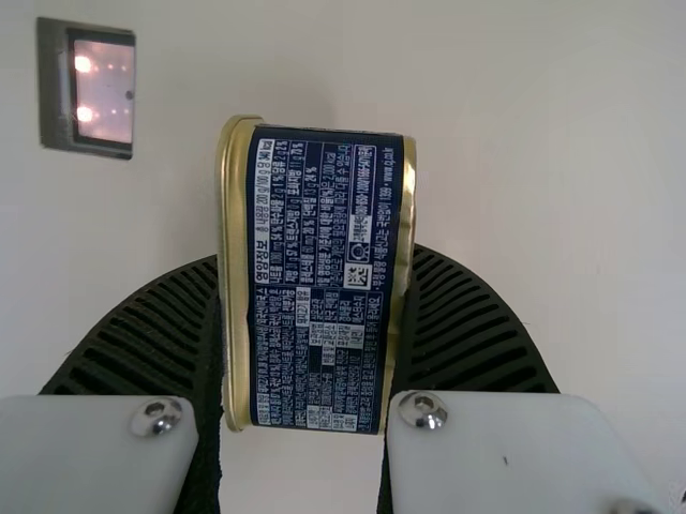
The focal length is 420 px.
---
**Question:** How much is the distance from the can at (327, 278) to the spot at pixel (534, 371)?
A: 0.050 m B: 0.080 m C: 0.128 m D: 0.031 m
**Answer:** A: 0.050 m

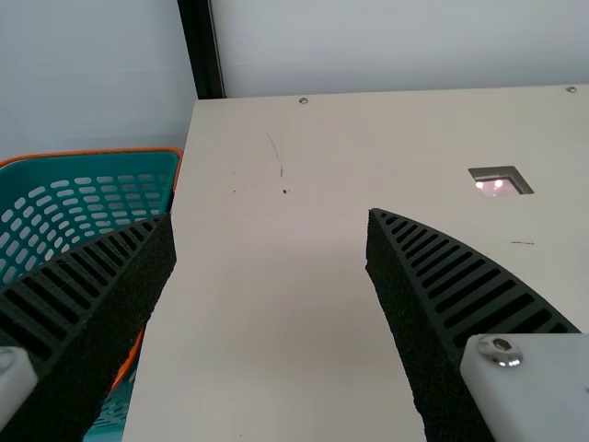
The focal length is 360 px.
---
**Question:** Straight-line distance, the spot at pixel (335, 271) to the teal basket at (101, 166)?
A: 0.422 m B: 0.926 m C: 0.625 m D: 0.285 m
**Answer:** A: 0.422 m

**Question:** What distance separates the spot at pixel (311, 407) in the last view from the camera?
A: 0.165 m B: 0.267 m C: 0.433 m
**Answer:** B: 0.267 m

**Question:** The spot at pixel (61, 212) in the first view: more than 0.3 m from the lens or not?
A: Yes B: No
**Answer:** B: No

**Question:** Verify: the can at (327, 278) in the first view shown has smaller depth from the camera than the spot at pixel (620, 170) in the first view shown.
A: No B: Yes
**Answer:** B: Yes

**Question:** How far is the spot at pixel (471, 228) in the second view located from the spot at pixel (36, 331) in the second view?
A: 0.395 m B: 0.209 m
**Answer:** A: 0.395 m

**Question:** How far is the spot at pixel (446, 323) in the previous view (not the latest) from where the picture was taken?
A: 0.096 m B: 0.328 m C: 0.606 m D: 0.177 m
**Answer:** A: 0.096 m

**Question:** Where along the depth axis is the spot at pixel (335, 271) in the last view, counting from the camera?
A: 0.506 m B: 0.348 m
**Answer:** B: 0.348 m

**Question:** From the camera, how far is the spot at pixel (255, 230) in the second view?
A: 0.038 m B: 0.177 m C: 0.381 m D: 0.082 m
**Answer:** C: 0.381 m

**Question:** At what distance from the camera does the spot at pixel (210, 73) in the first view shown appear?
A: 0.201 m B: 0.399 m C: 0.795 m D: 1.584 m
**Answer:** A: 0.201 m

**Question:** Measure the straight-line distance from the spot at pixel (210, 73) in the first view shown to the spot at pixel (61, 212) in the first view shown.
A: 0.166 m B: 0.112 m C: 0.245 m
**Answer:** B: 0.112 m

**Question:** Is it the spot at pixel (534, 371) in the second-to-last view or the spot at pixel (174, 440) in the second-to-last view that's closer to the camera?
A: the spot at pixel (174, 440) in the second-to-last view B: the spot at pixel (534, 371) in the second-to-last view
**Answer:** A: the spot at pixel (174, 440) in the second-to-last view

